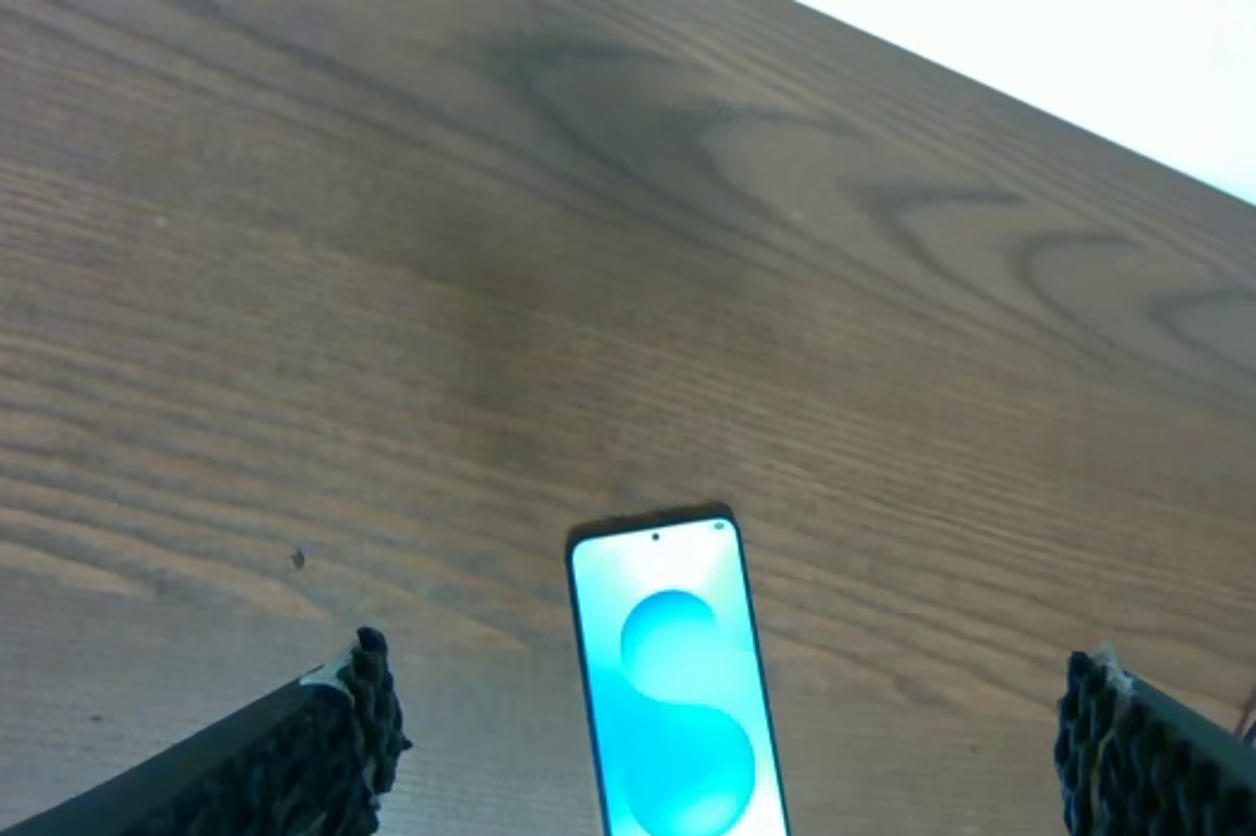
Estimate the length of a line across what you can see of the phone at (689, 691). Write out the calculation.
True size: about 7.3 cm
Edges: (587, 707), (762, 680)
Size in the image = sqrt((762 - 587)^2 + (707 - 680)^2) = 177 px
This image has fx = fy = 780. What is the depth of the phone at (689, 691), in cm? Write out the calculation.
Depth = focal length * true size / size in the image = 780 * 7.3 / 177 = 32.2 cm
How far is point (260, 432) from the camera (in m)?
0.290
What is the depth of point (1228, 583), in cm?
45.2
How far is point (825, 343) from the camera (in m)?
0.384
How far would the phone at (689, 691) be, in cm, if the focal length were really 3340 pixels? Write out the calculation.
Depth = focal length * true size / size in the image = 3340 * 7.3 / 177 = 137.8 cm
